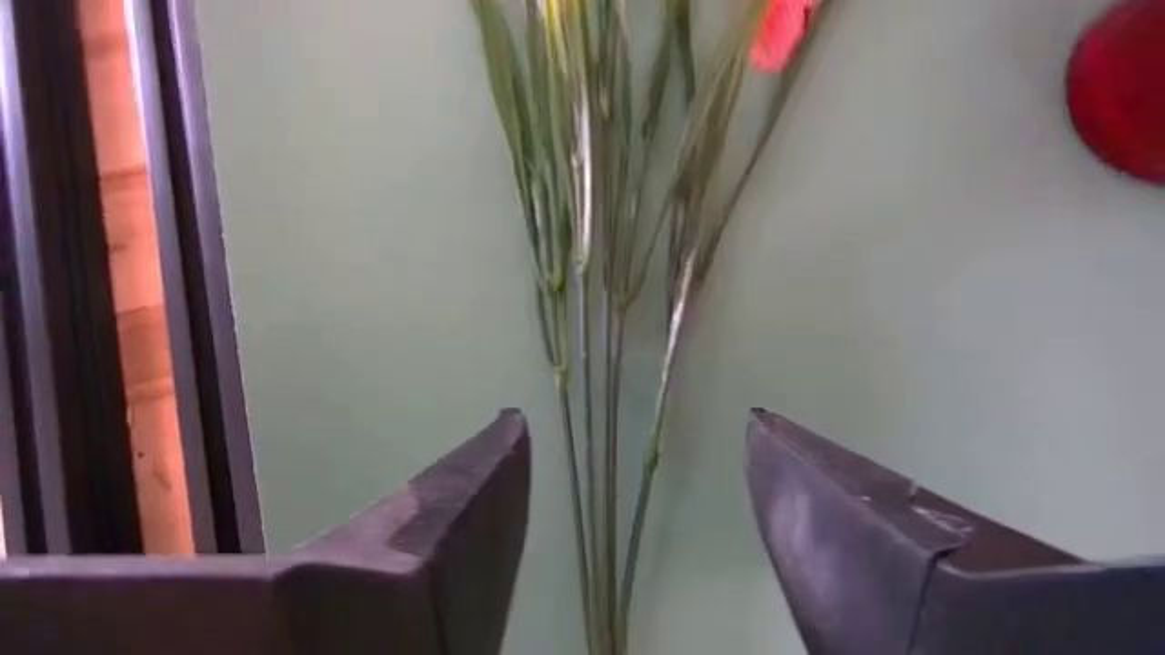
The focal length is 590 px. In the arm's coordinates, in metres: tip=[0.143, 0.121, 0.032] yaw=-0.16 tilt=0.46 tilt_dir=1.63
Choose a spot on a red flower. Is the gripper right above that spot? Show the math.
Red flower: at (767, 53)
Going straight down, the gripper lands at: (645, 424)
Error right in the image: about 0.033 m
Error up in the image: about 0.093 m
Image right, in the arm's axes = (cos(yaw), sin(yaw)) = (cos(-0.16), sin(-0.16)) = (0.987, -0.159)
Image up, in the arm's axes = (-sin(yaw), cos(yaw)) = (0.159, 0.987)
Move = error right * image right + error up * image up = 0.033 * (0.987, -0.159) + 0.093 * (0.159, 0.987) = (0.047, 0.087) m
New position = tip + move = (0.143, 0.121) + (0.047, 0.087) = (0.190, 0.208) m
Distance to move = sqrt(0.047^2 + 0.087^2) = 0.099 m
Lined up (within 0.02 m)? 0.099 >= 0.02, so no
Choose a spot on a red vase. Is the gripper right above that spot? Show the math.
Red vase: at (1118, 57)
Going straight down, the gripper lands at: (645, 424)
Error right in the image: about 0.106 m
Error up in the image: about 0.081 m
Image right, in the arm's axes = (cos(yaw), sin(yaw)) = (cos(-0.16), sin(-0.16)) = (0.987, -0.159)
Image up, in the arm's axes = (-sin(yaw), cos(yaw)) = (0.159, 0.987)
Move = error right * image right + error up * image up = 0.106 * (0.987, -0.159) + 0.081 * (0.159, 0.987) = (0.118, 0.063) m
New position = tip + move = (0.143, 0.121) + (0.118, 0.063) = (0.261, 0.184) m
Distance to move = sqrt(0.118^2 + 0.063^2) = 0.134 m
Lined up (within 0.02 m)? 0.134 >= 0.02, so no
